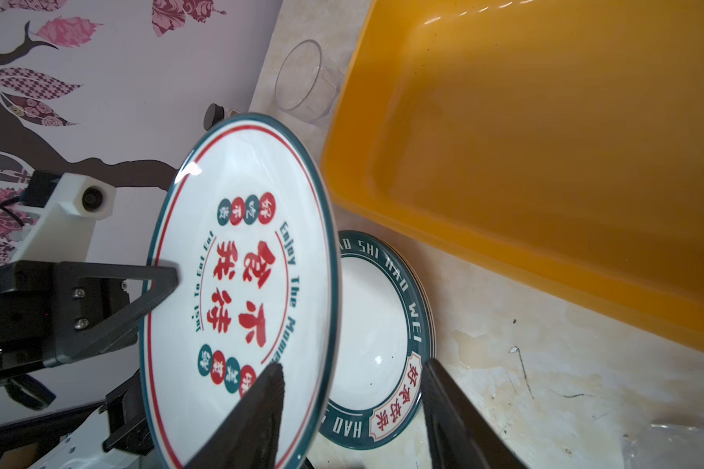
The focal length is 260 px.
To centre the yellow plastic bin seen at (533, 136) in the frame, would a right or left pan of the camera help?
=> right
Suppose the picture is rotated 270 degrees clockwise. Is the yellow plastic bin seen at (533, 136) then in the top or bottom half?
=> top
